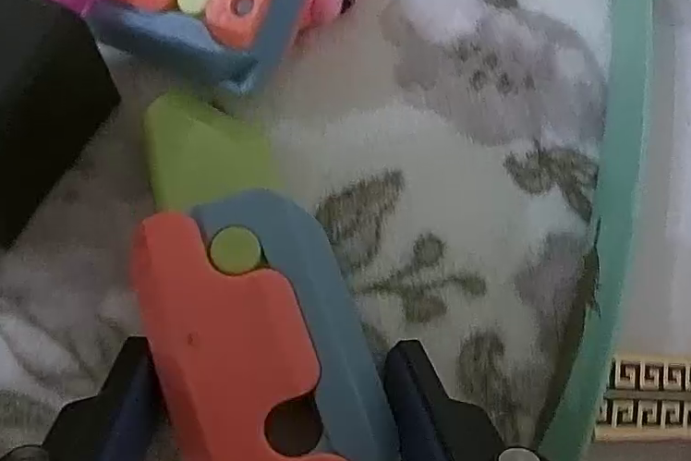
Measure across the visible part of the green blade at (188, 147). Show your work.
Real span ~ 2.7 cm
Edge pixels: (146, 159), (259, 129)
Span in pixels = sqrt((259 - 146)**2 + (159 - 129)**2) = 117 px
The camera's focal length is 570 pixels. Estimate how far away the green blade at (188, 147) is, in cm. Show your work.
Depth = focal length * real span / span in pixels = 570 * 2.7 / 117 = 13.2 cm
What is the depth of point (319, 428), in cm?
10.5
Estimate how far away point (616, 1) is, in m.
0.16
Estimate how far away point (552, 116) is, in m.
0.15
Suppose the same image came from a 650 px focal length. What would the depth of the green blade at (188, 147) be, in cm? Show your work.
Depth = focal length * real span / span in pixels = 650 * 2.7 / 117 = 15.0 cm
